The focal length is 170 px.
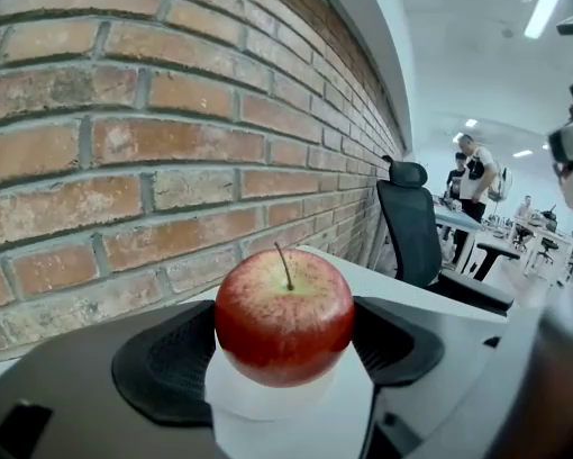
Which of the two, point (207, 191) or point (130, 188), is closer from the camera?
point (130, 188)

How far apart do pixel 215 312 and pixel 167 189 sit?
16.2 cm

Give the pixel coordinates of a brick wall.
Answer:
[96, 164]

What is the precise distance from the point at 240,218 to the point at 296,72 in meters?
0.29

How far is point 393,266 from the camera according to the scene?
195.3 cm

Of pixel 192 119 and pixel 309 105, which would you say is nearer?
pixel 192 119

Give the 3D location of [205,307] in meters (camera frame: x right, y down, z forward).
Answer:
(-0.036, 0.035, 0.068)

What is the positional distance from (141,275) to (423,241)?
1.02 meters

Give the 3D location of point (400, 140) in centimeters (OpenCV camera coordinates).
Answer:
(133.5, -103.7, 161.3)

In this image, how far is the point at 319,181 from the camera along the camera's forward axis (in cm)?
41.1

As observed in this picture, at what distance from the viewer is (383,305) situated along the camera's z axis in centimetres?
6.4

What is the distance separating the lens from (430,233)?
0.75 m

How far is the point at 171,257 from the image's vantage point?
0.19 m

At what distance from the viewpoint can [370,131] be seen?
64.3cm

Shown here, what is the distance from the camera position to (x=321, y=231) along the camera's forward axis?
1.607ft

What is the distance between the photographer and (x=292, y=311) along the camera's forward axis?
0.201 feet

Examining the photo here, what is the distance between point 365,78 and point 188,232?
2.627 ft

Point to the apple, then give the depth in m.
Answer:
(284, 316), 0.060 m

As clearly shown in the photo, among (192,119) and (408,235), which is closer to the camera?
(192,119)
